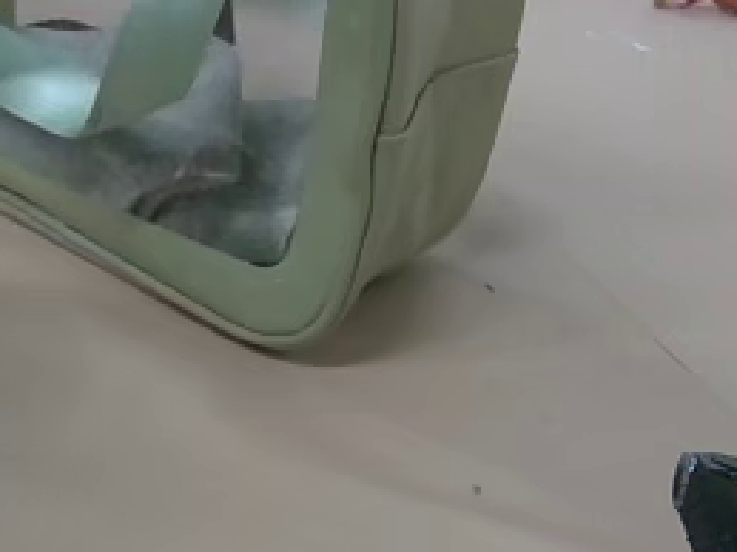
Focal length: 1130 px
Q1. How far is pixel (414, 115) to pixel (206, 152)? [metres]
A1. 0.066 metres

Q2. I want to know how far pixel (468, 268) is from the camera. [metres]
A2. 0.411 metres

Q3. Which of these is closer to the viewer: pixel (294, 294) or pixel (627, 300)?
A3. pixel (294, 294)

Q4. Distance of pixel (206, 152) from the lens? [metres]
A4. 0.337 metres

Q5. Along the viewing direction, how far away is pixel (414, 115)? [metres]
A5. 0.311 metres

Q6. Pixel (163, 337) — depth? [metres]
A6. 0.346 metres

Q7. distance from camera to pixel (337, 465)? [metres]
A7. 0.308 metres

